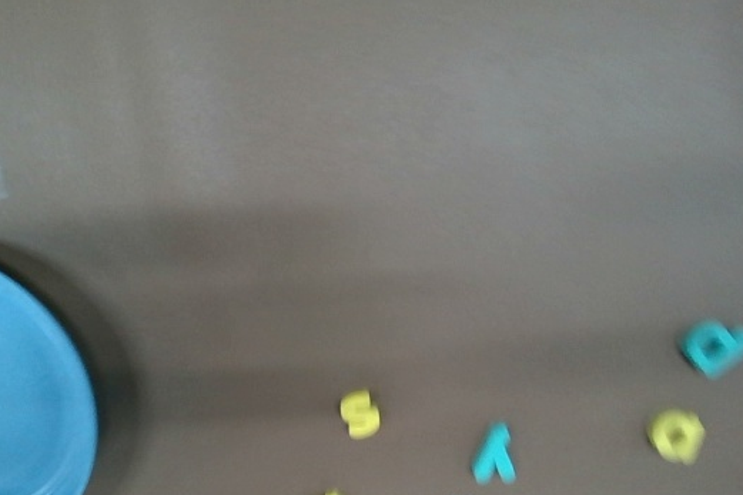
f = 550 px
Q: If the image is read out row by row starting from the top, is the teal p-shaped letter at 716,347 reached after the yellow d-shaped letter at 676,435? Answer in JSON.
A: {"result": "no"}
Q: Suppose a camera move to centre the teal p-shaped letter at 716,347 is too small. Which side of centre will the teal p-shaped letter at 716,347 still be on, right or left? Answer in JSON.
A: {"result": "right"}
